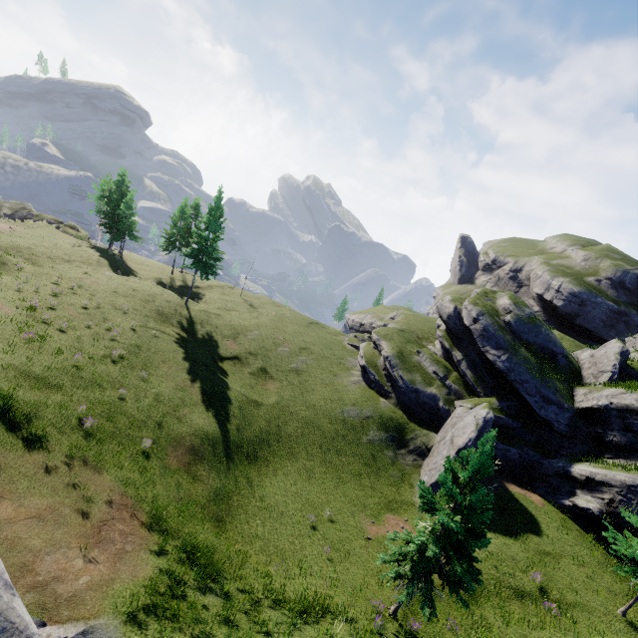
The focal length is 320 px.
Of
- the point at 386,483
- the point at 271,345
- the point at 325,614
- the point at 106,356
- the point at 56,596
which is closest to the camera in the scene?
the point at 56,596

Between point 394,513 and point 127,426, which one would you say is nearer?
point 127,426

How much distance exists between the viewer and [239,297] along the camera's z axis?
5678 cm

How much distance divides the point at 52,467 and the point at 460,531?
17.7 meters

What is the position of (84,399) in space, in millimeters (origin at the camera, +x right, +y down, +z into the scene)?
(-13937, 4764, 18938)

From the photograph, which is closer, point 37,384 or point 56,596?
point 56,596

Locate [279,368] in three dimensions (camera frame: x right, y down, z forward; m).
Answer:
(-4.62, 5.79, 37.41)

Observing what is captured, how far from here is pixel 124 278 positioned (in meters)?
39.9

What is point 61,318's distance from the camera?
1004 inches

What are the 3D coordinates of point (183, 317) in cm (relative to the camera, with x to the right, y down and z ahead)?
(-1606, -18, 3794)

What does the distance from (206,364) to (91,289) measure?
14.5m

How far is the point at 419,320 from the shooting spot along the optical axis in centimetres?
5075

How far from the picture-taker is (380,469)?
28578 mm

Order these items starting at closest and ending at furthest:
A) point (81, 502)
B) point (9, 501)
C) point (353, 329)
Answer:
point (9, 501), point (81, 502), point (353, 329)

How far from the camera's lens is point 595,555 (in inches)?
824

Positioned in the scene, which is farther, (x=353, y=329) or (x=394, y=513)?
(x=353, y=329)

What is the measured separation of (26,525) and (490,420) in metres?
29.1

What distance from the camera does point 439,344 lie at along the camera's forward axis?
4047 centimetres

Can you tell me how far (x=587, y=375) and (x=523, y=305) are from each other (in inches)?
336

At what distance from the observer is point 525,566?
2023 centimetres

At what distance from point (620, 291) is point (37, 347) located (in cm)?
6810

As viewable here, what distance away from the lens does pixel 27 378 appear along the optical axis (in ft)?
56.3

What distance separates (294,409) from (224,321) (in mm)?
16756
